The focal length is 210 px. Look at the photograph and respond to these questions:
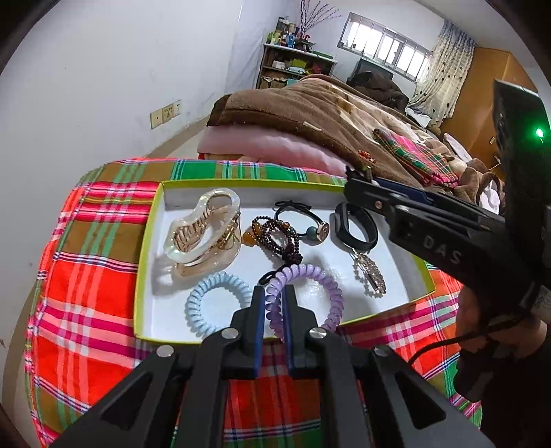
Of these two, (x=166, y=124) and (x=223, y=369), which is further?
(x=166, y=124)

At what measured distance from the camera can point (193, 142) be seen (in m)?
1.208

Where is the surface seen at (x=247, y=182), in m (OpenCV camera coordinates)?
(-0.026, -0.057, 0.214)

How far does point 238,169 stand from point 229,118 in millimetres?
198

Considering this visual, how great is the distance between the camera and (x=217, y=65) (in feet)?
3.470

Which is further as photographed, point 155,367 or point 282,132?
point 282,132

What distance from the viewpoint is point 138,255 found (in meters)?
0.167

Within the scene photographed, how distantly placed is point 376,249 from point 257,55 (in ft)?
7.099

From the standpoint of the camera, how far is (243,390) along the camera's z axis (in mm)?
123

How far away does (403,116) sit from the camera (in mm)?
1267

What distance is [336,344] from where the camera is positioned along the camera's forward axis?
7.2 cm

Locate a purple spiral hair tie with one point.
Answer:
(312, 293)

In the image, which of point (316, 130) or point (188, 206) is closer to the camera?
point (188, 206)

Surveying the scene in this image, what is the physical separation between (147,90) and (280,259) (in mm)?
1022

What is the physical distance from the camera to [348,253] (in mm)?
222

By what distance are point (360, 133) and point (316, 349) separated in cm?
64.7

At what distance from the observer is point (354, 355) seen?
0.230ft

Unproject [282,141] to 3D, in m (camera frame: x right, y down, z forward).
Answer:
(0.021, -0.187, 0.384)
